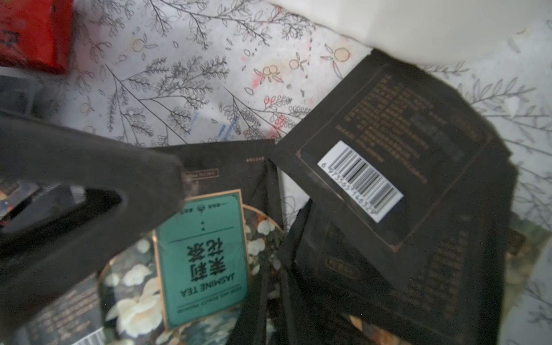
Grasp planning: width of the barcode tea bag at (392,150), in centimetres? 8.2 cm
Find the distance between the barcode tea bag at (392,150) and the camera. In centimetres, please. 9.0 cm
